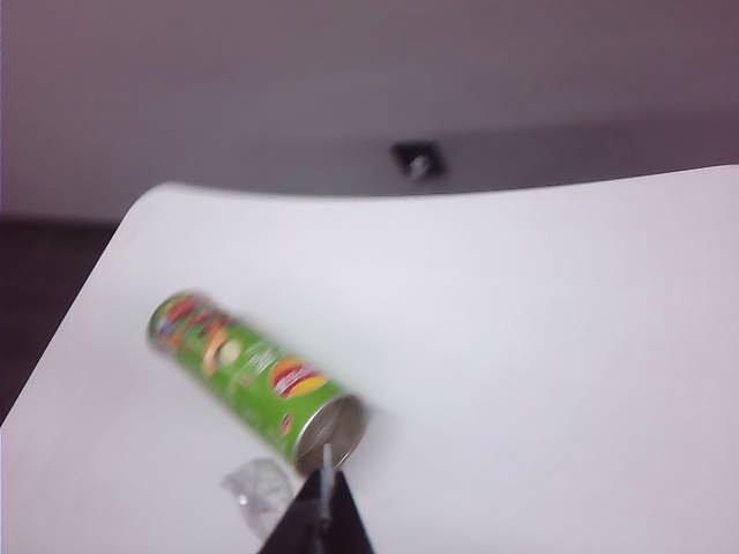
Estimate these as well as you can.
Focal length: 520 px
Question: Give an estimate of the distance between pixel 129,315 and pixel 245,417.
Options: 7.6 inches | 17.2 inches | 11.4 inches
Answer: 11.4 inches

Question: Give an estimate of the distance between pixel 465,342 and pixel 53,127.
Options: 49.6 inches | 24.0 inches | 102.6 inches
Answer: 49.6 inches

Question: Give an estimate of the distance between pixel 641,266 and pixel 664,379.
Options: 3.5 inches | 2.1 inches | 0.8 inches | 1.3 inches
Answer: 3.5 inches

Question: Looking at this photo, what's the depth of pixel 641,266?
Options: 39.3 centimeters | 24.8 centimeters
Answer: 39.3 centimeters

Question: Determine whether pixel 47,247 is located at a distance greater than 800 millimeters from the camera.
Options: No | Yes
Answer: Yes

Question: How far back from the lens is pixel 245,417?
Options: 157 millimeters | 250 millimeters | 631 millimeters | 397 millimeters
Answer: 397 millimeters

